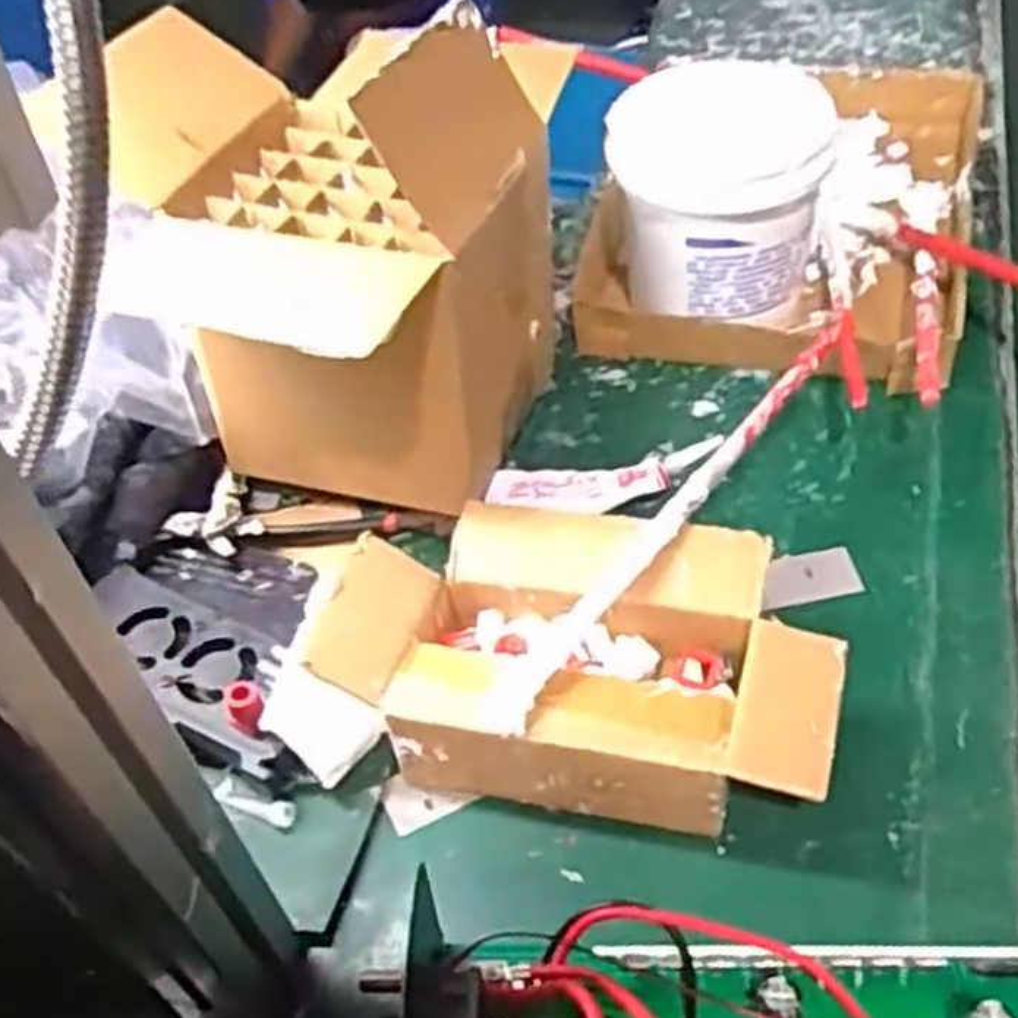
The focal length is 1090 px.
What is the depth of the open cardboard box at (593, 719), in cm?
49.2
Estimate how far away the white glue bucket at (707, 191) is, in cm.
63.2
